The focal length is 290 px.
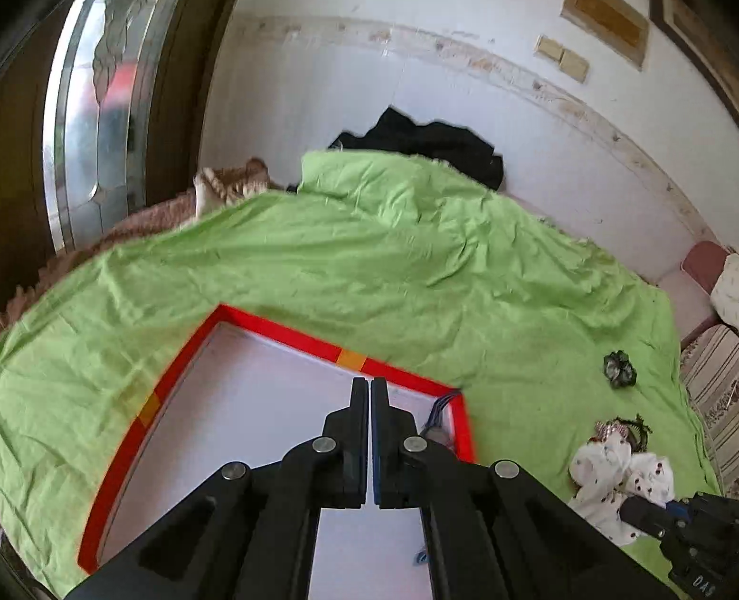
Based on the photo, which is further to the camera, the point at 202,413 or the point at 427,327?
the point at 427,327

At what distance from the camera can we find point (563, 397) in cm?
36.0

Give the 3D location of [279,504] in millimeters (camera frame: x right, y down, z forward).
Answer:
(-20, 46, 52)

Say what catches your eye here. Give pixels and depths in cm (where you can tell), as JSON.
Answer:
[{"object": "white floor", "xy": [254, 404], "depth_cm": 21.5}, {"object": "dark grey scrunchie", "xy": [620, 368]}]

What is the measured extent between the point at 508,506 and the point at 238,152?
3.693ft

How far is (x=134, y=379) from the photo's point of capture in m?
0.18

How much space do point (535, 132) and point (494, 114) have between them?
0.434ft

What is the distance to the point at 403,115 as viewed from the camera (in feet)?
2.02

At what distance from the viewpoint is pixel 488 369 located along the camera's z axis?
367 mm

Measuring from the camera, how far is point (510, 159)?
0.70 meters

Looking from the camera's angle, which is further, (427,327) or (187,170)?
(187,170)

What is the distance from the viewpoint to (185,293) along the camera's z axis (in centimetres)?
28.5

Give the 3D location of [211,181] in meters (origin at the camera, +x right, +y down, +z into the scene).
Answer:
(-0.305, -0.233, 0.473)

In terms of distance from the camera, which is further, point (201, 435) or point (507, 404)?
point (507, 404)

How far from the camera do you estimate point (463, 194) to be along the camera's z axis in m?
0.57

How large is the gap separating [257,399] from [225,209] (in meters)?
0.33

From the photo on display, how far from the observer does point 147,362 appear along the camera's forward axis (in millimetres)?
201

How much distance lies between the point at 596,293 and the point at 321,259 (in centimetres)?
59.1
